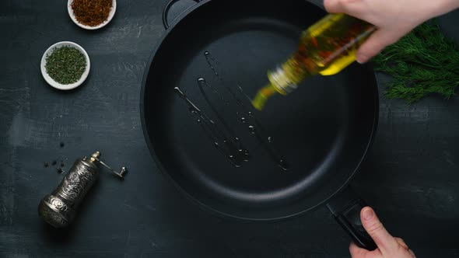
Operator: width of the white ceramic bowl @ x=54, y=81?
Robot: 0.064 meters
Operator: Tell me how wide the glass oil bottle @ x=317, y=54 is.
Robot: 0.057 meters
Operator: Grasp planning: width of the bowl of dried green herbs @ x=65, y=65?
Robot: 0.064 meters
